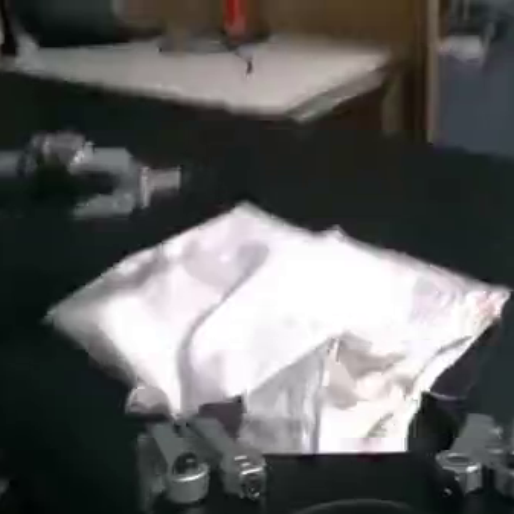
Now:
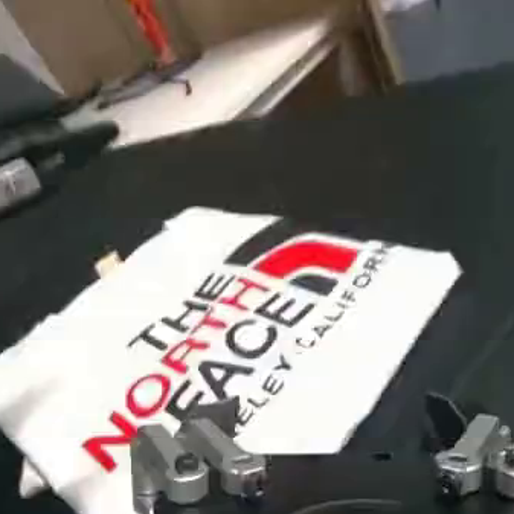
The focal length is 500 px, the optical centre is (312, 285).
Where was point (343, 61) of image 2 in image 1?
[390, 98]
